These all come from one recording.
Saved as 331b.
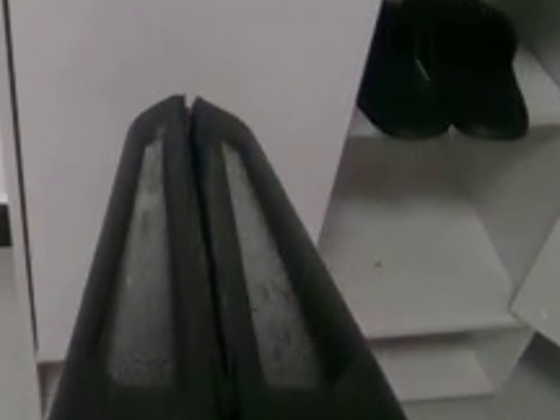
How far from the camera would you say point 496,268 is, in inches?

36.6

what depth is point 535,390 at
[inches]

40.2

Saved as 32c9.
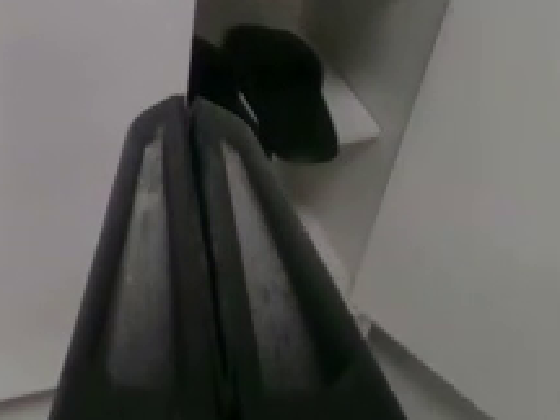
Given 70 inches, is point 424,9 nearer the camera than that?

Yes.

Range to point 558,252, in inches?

30.8

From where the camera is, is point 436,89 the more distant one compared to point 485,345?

No.

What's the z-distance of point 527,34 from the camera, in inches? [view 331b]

33.4

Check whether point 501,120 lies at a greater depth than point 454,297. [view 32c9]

No.

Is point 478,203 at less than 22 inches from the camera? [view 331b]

No.

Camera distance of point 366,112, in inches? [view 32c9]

34.5

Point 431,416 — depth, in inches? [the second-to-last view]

38.2

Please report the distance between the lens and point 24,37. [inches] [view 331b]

19.3

